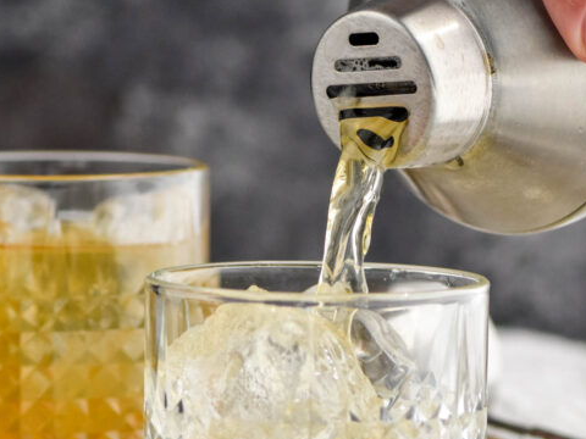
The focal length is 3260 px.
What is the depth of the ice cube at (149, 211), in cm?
86.4
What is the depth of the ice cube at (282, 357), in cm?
74.2
